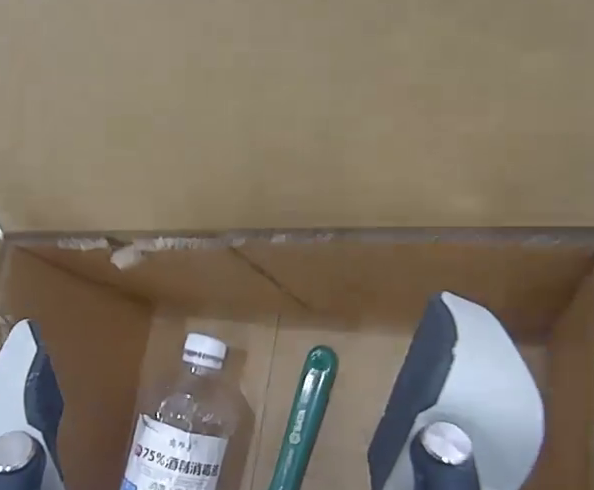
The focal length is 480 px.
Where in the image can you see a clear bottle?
(176, 462)

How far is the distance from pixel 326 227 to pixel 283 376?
17.6 cm

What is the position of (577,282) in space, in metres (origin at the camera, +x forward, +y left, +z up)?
(0.198, -0.109, -0.015)

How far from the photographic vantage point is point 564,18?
0.425ft

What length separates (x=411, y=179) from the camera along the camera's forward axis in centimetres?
17.2

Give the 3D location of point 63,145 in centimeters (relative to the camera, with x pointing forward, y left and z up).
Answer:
(20.4, 10.2, 4.3)

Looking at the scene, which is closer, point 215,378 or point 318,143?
point 318,143

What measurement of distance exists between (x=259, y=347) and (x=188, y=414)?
0.079 m

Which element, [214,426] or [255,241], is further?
[214,426]

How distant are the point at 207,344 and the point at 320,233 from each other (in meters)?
0.166

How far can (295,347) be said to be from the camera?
346mm

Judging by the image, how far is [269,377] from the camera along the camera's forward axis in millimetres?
345

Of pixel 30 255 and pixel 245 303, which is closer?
pixel 30 255

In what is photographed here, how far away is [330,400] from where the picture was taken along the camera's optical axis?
325mm

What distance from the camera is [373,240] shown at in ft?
0.630

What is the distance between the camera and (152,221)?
0.225 m

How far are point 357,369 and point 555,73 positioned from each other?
230mm

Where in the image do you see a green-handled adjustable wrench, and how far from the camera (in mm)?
(289, 450), 314 mm

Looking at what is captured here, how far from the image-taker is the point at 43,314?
0.288 m
